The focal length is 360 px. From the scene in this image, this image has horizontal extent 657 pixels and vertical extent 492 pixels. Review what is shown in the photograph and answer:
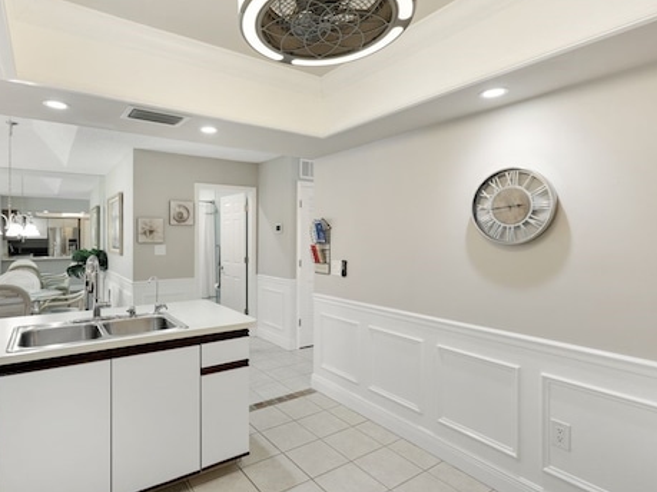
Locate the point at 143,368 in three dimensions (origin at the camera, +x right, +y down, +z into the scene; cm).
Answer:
(-100, 66, 181)

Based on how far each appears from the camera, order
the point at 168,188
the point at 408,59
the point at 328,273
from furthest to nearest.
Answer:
the point at 168,188 > the point at 328,273 > the point at 408,59

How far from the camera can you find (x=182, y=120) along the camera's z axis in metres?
2.24

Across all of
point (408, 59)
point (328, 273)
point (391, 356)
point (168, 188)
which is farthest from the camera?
point (168, 188)

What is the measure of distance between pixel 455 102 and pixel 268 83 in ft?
4.08

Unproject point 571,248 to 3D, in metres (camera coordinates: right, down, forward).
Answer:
(1.21, 0.01, 2.02)

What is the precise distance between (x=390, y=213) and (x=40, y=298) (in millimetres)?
4384

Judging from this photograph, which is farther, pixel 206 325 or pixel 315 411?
pixel 315 411

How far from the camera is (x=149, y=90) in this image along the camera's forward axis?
196 centimetres

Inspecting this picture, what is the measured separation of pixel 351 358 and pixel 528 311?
4.91 ft

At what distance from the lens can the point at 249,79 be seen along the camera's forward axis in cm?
239

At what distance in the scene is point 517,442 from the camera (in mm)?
2219

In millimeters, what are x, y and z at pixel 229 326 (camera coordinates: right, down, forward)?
(-610, 486, 2103)

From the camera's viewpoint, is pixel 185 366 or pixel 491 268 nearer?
pixel 185 366

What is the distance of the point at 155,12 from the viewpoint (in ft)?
5.83

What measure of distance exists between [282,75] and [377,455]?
2.73 m

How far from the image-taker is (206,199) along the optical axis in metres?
6.70

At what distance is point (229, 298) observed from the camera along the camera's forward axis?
18.4ft

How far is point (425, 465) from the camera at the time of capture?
2.47 meters

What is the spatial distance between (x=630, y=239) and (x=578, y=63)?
2.74ft

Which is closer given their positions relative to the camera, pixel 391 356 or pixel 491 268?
pixel 491 268

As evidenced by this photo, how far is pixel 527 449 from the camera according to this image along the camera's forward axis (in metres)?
2.18

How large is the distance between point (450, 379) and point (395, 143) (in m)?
1.72
